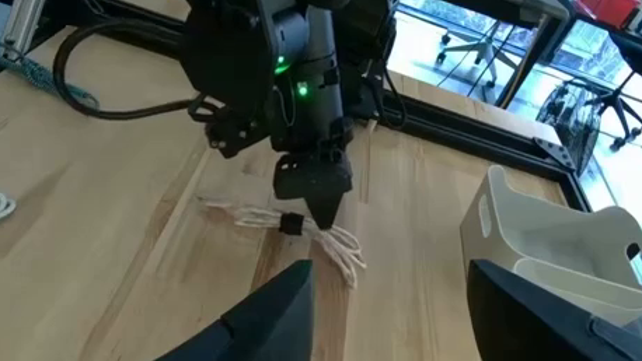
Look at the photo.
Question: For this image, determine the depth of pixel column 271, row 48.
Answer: about 0.272 meters

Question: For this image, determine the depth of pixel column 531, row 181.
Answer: about 0.651 meters

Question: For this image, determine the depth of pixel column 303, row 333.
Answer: about 0.089 meters

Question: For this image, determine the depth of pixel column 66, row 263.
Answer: about 0.362 meters

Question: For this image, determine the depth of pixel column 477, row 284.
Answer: about 0.095 meters

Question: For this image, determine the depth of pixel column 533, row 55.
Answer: about 2.393 meters

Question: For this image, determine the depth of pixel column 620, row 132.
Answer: about 3.172 meters

